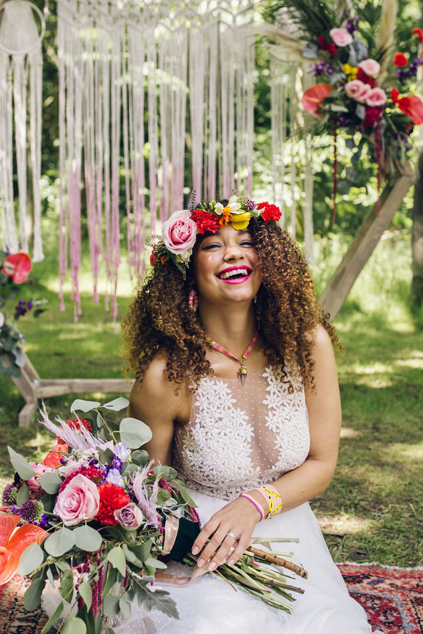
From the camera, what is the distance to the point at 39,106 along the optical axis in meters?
3.61

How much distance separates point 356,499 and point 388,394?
1558mm

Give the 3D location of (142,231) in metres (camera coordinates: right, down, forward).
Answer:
(-0.34, -0.42, 3.77)

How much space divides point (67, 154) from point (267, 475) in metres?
2.22

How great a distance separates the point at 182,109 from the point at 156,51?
30 cm

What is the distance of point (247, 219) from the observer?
2.14 m

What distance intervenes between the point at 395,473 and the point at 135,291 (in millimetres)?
1769

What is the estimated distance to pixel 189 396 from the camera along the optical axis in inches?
83.5

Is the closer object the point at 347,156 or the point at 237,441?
the point at 237,441

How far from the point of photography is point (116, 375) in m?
5.30

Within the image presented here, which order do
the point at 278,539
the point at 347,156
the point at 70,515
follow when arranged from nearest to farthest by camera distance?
the point at 70,515
the point at 278,539
the point at 347,156

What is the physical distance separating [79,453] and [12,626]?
0.90 metres

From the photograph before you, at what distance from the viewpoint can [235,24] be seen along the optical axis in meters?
3.65

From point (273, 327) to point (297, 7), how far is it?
188 centimetres

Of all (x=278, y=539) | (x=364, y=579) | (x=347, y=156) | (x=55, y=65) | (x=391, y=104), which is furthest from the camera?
(x=55, y=65)

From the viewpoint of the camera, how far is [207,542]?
1881 millimetres

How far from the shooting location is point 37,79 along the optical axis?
3595 millimetres

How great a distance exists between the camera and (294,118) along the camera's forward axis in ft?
12.2

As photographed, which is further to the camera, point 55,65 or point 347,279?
point 55,65

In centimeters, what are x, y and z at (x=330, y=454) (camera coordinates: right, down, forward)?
(34, 40, 226)

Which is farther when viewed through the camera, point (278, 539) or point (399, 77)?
point (399, 77)

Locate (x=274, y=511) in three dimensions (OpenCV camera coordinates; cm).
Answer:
(16, 51, 204)

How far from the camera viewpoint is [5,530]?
1.75 metres
